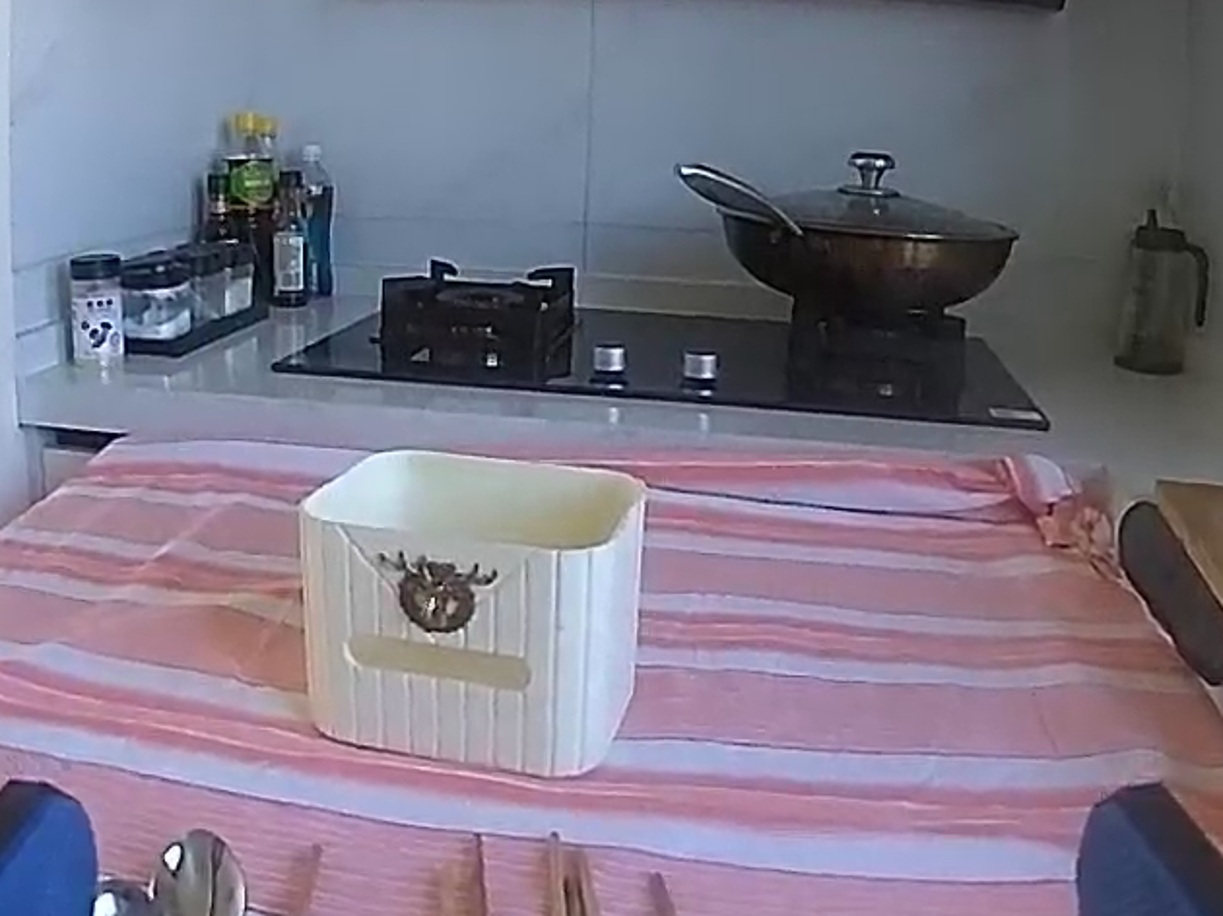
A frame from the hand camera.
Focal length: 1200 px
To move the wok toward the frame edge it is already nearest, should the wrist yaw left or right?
left
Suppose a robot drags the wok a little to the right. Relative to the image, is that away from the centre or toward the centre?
away from the centre
